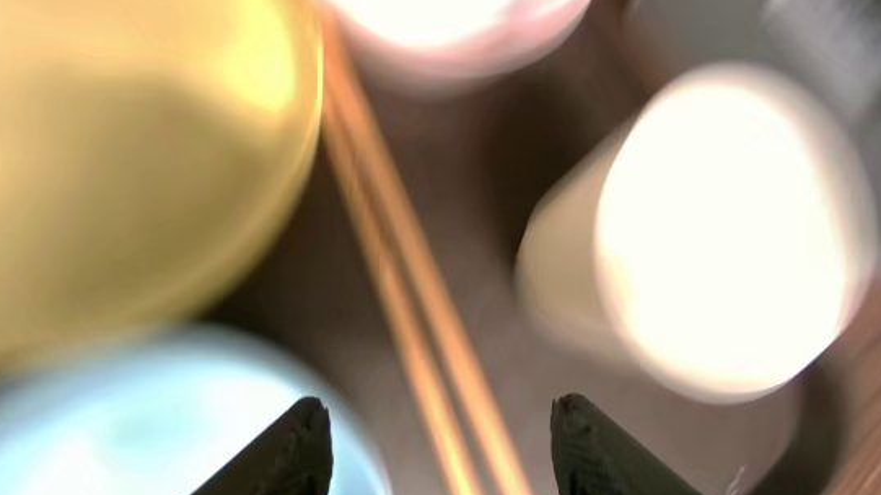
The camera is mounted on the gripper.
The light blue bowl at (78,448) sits 12.7 cm from the gripper's fingertips.
